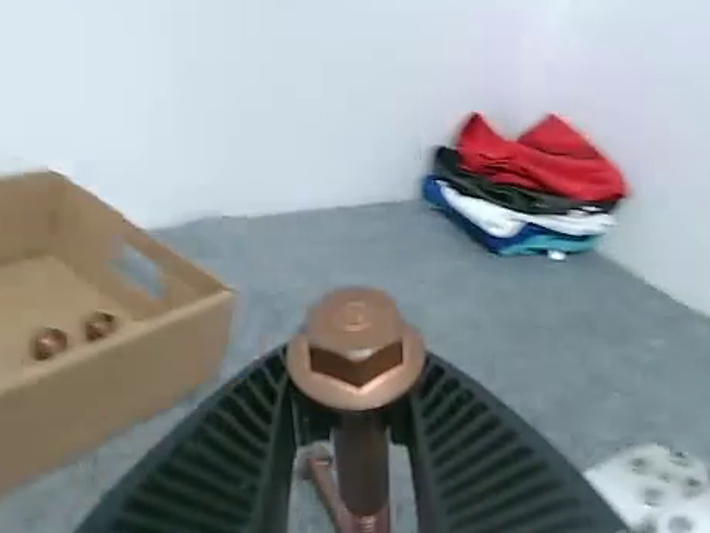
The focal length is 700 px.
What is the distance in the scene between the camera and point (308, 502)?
37.4 cm

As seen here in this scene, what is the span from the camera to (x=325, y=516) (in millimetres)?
370

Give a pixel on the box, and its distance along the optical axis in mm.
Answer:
(72, 376), 345 mm

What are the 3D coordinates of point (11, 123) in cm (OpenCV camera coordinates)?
(-25.9, -10.8, 54.0)

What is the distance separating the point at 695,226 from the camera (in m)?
0.688

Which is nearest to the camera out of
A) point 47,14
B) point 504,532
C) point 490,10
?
point 504,532

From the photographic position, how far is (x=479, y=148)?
0.794 m

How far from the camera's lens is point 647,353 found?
1.986 ft

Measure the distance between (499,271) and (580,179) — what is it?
164mm

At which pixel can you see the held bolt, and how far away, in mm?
[356, 347], 116 mm

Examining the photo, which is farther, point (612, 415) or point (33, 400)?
point (612, 415)

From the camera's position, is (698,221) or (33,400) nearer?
(33,400)

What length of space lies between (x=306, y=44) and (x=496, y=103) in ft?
0.901

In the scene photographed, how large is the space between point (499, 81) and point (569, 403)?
16.43 inches

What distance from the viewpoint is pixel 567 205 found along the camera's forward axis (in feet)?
2.467

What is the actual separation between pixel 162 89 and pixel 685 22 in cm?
49.7

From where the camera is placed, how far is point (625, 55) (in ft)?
2.369

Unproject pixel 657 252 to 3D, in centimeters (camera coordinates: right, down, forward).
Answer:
(31.4, -1.4, 72.3)

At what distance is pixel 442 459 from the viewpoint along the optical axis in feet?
0.315
